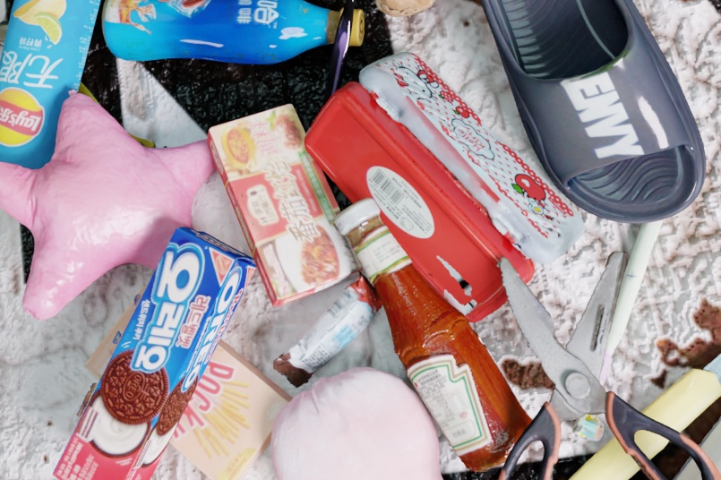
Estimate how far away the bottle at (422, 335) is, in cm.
59.3
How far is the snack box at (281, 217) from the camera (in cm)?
65.6
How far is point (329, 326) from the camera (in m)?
0.616
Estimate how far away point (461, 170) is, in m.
0.587
